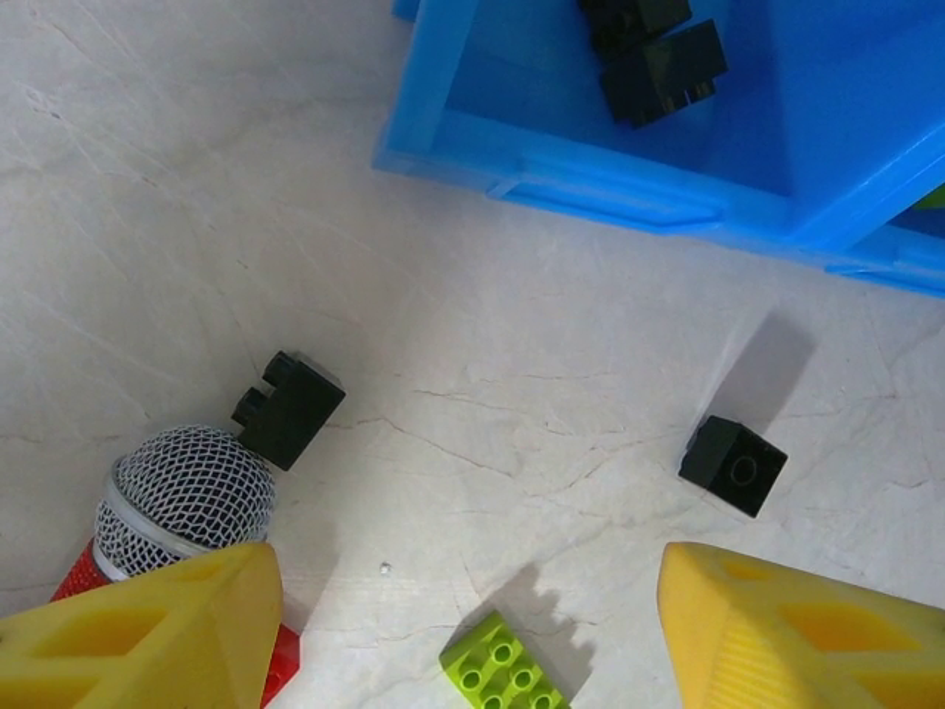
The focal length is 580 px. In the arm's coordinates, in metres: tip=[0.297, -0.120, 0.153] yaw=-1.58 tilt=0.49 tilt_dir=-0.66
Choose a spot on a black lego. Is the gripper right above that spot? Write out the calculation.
Black lego: at (733, 466)
Going straight down, the gripper lands at: (358, 425)
Gap right in the picture ≈ 0.153 m
Gap up in the picture ≈ -0.023 m
Picture right, in the arm's axes = (cos(yaw), sin(yaw)) = (cos(-1.58), sin(-1.58)) = (-0.009, -1.000)
Picture up, in the arm's axes = (-sin(yaw), cos(yaw)) = (1.000, -0.009)
Move = gap right * picture right + gap up * picture up = 0.153 * (-0.009, -1.000) + (-0.023) * (1.000, -0.009) = (-0.024, -0.153) m
New position = tip + move = (0.297, -0.120) + (-0.024, -0.153) = (0.273, -0.273) m
Length of the move = sqrt((-0.024)^2 + (-0.153)^2) = 0.155 m
Lined up (within 0.02 m)? 0.155 >= 0.02, so no
